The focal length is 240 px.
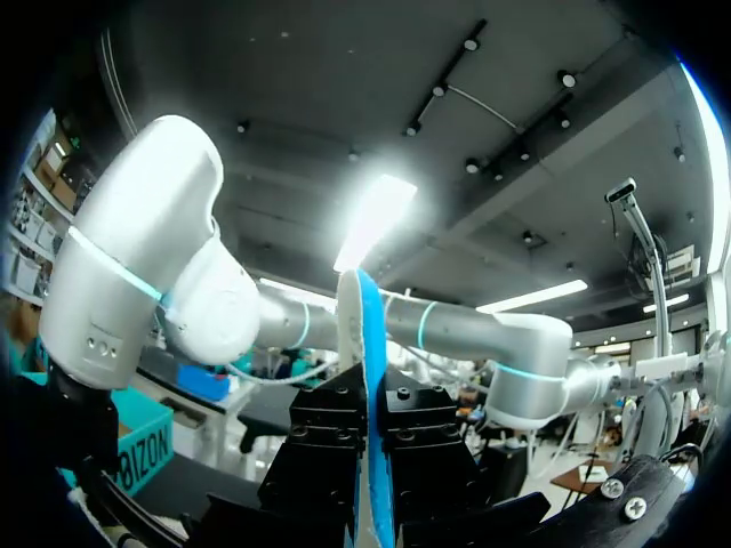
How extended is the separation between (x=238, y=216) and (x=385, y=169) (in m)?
2.319

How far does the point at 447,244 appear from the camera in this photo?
2514 millimetres

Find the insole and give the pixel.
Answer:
(363,331)

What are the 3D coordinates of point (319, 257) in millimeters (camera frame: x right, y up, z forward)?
(-837, 361, 3746)

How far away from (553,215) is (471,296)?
2.308 meters

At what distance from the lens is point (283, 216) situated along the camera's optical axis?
9.374ft

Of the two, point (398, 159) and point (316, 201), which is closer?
point (398, 159)

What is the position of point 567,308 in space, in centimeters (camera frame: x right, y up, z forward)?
(369.0, -54.1, 345.9)

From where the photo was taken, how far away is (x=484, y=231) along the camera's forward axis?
2518 mm

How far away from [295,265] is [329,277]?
0.662 m

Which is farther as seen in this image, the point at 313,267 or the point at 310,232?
the point at 313,267

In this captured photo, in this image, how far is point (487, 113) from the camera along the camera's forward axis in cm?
123.0

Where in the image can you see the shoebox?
(143,451)

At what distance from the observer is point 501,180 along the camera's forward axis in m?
1.551

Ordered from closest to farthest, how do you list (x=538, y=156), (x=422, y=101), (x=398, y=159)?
(x=538, y=156), (x=422, y=101), (x=398, y=159)

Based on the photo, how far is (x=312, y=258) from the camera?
384.8 cm

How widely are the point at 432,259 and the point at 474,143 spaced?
1.856m

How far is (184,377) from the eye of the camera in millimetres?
1048

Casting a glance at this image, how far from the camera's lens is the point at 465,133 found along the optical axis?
1.447 metres
